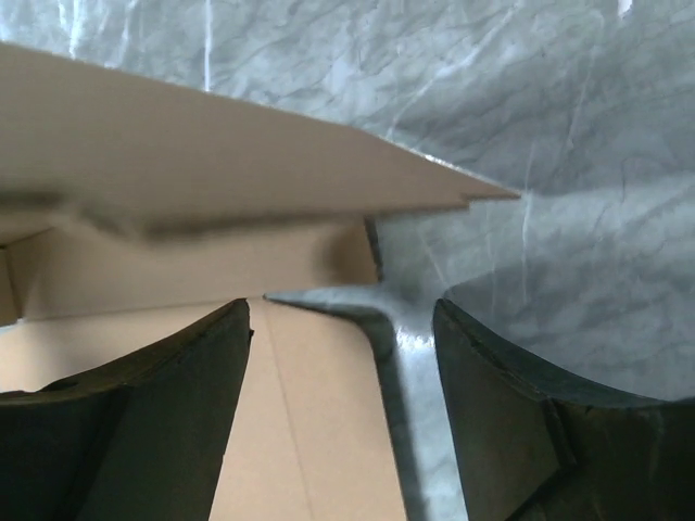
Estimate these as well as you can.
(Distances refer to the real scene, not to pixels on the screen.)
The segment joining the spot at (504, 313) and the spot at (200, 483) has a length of one hundred one millimetres.
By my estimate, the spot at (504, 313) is one hundred forty millimetres from the camera.
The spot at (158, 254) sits two hundred twenty-six millimetres from the camera.
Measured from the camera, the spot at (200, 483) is one hundred three millimetres away.
